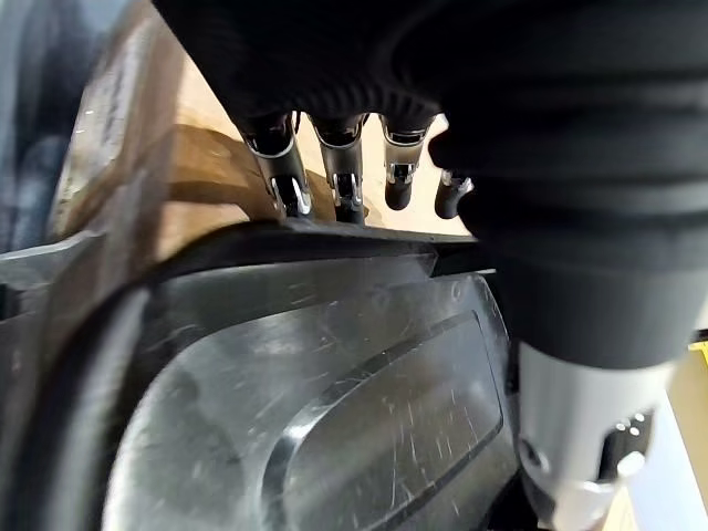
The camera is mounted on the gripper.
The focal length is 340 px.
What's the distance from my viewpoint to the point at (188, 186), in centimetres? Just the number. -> 9.1
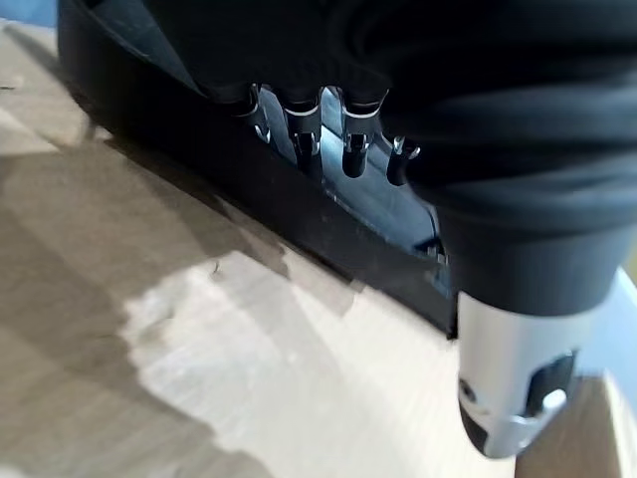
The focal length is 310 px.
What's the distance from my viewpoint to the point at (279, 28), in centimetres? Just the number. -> 6.4
